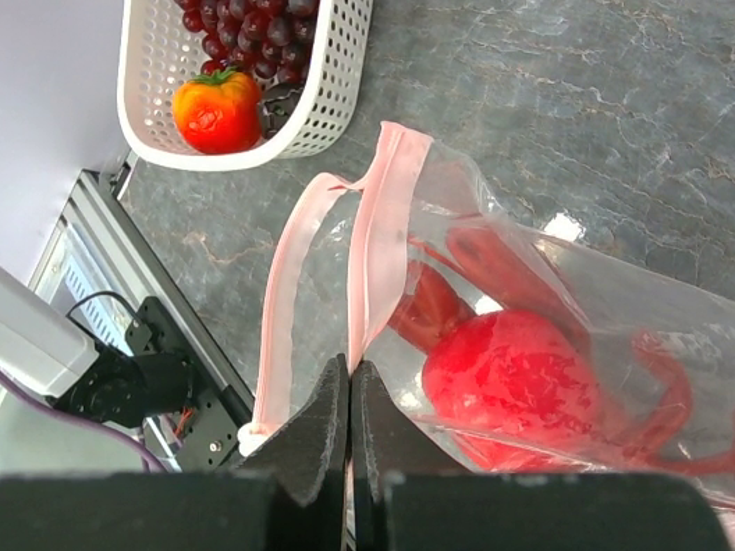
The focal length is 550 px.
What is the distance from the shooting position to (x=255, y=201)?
1.723 feet

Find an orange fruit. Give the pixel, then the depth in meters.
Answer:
(216, 112), 0.452 meters

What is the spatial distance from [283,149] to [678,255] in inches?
10.67

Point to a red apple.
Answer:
(515,386)

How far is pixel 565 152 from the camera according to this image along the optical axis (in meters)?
0.371

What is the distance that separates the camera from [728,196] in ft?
1.050

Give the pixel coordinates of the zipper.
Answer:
(383, 240)

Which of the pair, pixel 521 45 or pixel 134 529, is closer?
pixel 134 529

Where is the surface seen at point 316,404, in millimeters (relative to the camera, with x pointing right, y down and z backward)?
(-10, 26, -107)

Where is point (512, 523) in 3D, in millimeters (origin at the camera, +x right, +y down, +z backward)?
(9, 15, -31)

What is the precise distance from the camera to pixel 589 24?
14.39 inches

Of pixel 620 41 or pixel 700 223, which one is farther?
pixel 620 41

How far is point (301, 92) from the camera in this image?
0.420 m

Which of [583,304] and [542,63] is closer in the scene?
[583,304]

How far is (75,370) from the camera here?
428 millimetres

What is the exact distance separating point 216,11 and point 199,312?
28.7 centimetres

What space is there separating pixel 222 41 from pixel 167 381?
31.7 centimetres

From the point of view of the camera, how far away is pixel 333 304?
18.56 inches

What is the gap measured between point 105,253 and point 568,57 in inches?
21.72

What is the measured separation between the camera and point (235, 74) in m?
0.471
